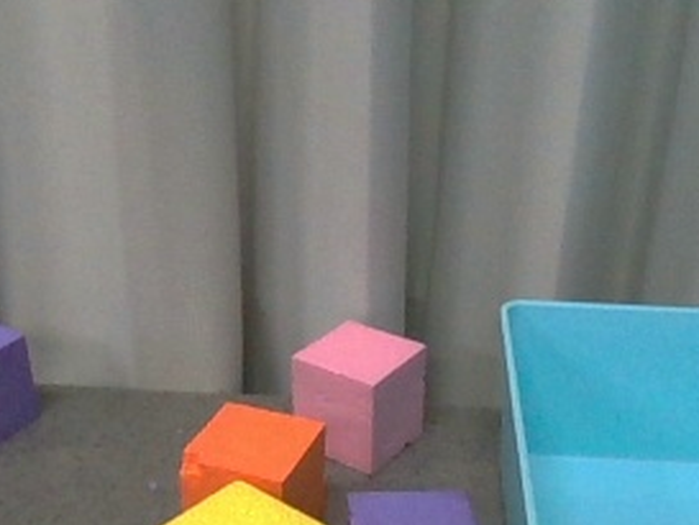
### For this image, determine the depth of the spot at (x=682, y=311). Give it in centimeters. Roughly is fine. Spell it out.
sixty centimetres

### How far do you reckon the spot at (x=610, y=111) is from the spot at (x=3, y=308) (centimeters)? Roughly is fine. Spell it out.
forty-two centimetres

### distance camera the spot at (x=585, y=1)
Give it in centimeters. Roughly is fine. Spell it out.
sixty centimetres

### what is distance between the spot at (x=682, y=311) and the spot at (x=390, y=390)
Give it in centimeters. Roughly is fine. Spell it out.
seventeen centimetres

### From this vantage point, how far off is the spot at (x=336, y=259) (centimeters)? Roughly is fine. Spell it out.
sixty-six centimetres

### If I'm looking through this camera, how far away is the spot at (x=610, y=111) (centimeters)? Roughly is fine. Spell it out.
sixty-four centimetres

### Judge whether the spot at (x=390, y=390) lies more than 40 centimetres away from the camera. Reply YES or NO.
YES

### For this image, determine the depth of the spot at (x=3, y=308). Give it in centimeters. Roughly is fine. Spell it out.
seventy centimetres

